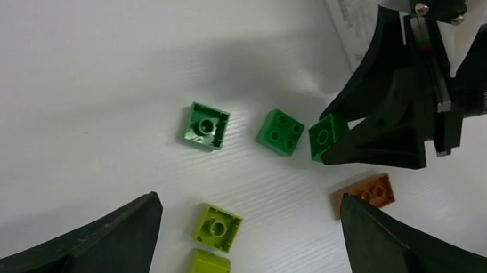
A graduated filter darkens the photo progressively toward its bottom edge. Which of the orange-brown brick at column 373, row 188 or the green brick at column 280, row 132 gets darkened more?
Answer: the orange-brown brick
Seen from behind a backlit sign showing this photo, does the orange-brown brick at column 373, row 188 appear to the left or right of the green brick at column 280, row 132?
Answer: left
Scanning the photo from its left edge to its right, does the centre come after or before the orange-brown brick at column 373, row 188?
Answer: before
